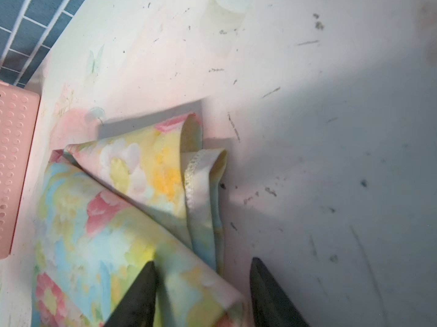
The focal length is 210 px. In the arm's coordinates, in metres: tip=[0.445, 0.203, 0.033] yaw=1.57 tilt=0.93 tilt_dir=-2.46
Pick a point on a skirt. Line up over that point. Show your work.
Skirt: at (99, 233)
Spot straight below the gripper: (198, 270)
Error right in the picture ~ -0.051 m
Error up in the picture ~ 0.012 m
Picture right, in the arm's axes = (cos(yaw), sin(yaw)) = (cos(1.57), sin(1.57)) = (0.001, 1.000)
Picture up, in the arm's axes = (-sin(yaw), cos(yaw)) = (-1.000, 0.001)
Move = error right * picture right + error up * picture up = -0.051 * (0.001, 1.000) + 0.012 * (-1.000, 0.001) = (-0.012, -0.051) m
New position = tip + move = (0.445, 0.203) + (-0.012, -0.051) = (0.433, 0.152) m
Length of the move = sqrt((-0.012)**2 + (-0.051)**2) = 0.052 m
Lined up before moving (within 0.02 m)? 0.052 >= 0.02, so no
